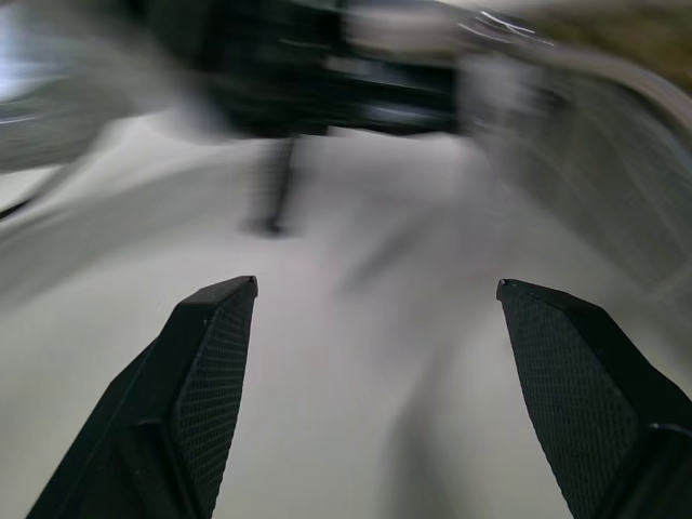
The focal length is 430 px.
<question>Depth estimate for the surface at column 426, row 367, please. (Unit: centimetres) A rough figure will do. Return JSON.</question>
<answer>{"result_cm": 14}</answer>
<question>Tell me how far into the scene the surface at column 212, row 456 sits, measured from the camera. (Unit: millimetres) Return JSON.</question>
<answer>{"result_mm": 70}</answer>
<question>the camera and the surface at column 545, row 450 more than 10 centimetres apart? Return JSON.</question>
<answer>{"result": false}</answer>
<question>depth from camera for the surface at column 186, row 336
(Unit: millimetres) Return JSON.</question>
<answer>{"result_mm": 68}</answer>
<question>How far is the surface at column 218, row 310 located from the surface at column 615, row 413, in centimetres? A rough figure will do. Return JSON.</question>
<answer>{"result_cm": 6}</answer>
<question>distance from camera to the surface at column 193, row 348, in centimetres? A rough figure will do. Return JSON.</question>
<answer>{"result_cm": 7}</answer>
